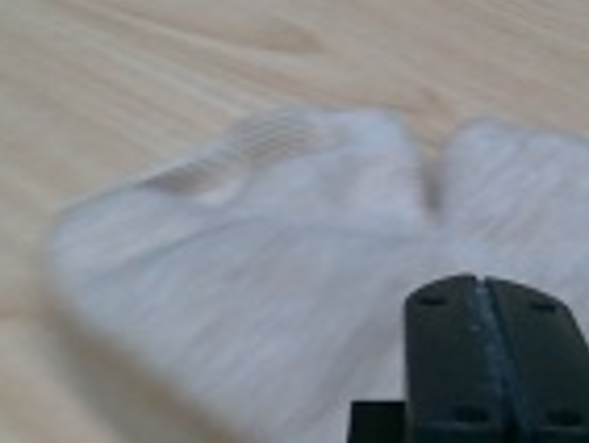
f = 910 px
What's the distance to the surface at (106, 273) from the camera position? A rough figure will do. From the lens, the surface at (106, 273) is about 149 millimetres away.
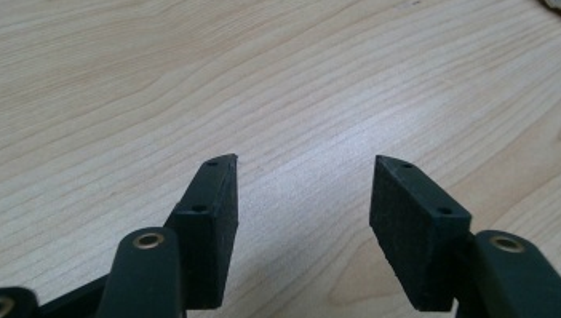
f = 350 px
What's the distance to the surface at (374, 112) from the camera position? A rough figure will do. From the lens, the surface at (374, 112) is about 165 millimetres away.
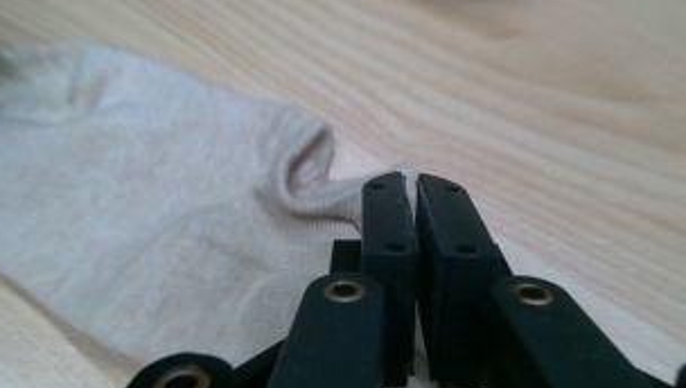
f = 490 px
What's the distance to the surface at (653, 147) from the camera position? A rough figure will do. From the lens, the surface at (653, 147) is about 154 millimetres away.
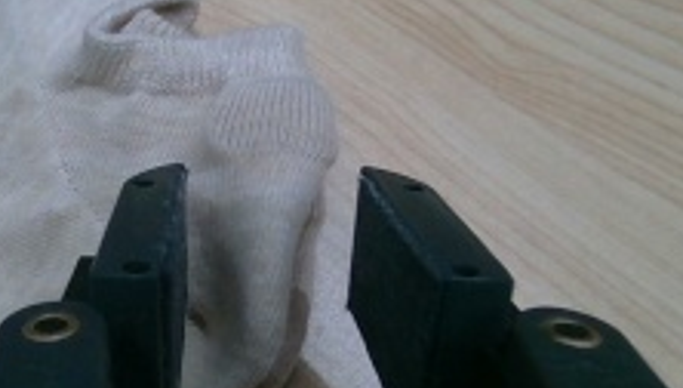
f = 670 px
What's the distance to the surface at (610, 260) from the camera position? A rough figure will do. From the lens, the surface at (610, 260) is about 147 millimetres away.
